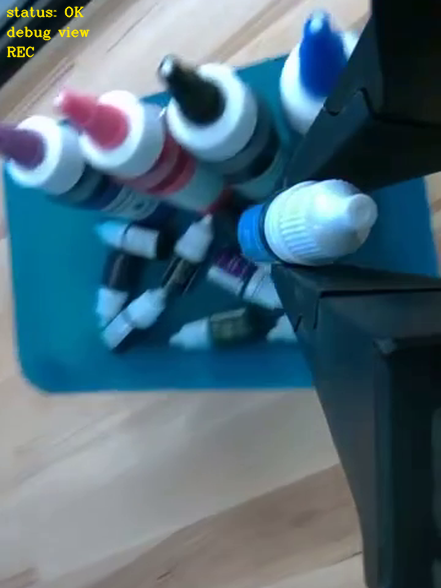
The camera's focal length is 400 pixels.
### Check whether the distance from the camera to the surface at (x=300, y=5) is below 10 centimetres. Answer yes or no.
no

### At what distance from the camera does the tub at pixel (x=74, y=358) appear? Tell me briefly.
The depth is 21.5 centimetres.

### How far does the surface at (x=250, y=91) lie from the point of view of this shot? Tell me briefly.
12.2 centimetres.

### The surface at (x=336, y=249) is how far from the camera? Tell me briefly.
7.7 centimetres or so.

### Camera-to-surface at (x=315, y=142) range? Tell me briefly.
Looks like 7.7 centimetres.

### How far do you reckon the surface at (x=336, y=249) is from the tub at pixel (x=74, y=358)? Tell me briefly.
Around 17.6 centimetres, point to point.

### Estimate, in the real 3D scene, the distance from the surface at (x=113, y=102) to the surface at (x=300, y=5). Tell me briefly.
About 13.9 centimetres.

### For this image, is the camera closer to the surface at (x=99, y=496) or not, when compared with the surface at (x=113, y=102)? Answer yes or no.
no

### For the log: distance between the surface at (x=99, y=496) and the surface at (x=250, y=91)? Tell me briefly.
Around 25.3 centimetres, point to point.

